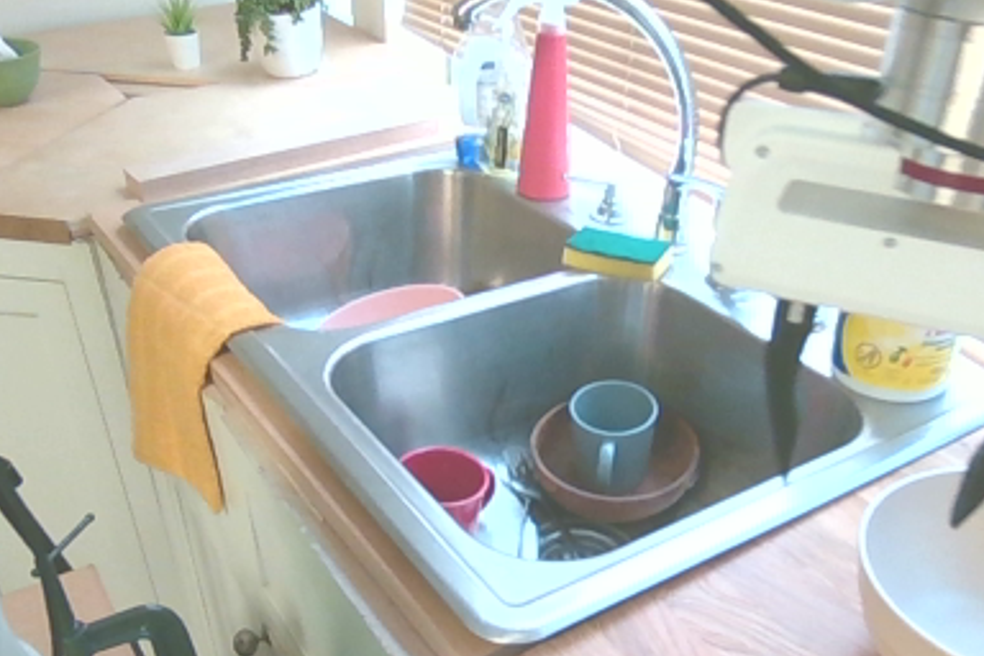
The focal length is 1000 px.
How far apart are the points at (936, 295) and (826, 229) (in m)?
0.054
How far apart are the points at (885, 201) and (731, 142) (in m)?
0.073
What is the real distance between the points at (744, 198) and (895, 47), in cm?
8.3
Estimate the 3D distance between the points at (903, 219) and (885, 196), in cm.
1.2
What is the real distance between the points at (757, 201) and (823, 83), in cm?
5.4
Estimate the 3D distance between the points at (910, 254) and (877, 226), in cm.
1.8
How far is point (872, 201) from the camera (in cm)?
42.3
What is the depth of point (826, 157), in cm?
42.0
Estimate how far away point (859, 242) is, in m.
0.430
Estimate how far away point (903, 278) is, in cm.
42.9
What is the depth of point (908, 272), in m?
0.427
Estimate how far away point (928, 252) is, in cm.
42.0
